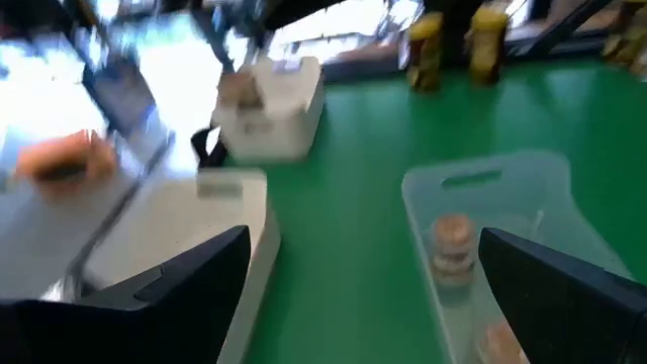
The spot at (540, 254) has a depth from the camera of 0.082 meters.
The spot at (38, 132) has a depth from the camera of 2.709 meters.
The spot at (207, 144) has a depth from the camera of 0.531 meters.
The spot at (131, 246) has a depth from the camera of 0.326 meters.
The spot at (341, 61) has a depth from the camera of 0.654 meters.
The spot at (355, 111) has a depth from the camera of 0.540 meters.
